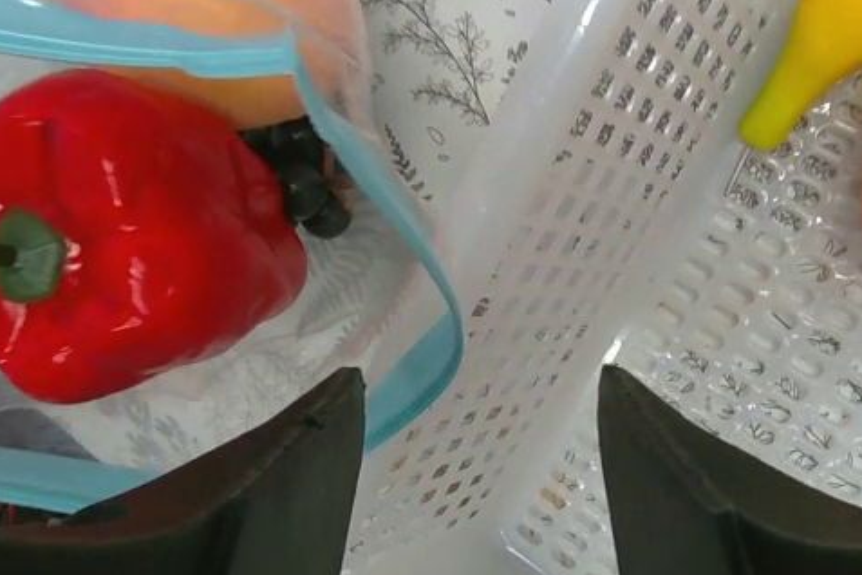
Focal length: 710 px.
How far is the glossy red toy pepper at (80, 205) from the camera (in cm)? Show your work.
Physical span: about 6.8 cm
Endpoints: (3, 98), (191, 360)
Span in pixels = sqrt((191 - 3)^2 + (360 - 98)^2) = 322 px
Distance = focal length * physical span / span in pixels = 710 * 6.8 / 322 = 15.0 cm
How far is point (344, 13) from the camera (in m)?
0.192
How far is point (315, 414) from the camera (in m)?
0.112
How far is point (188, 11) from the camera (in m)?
0.175
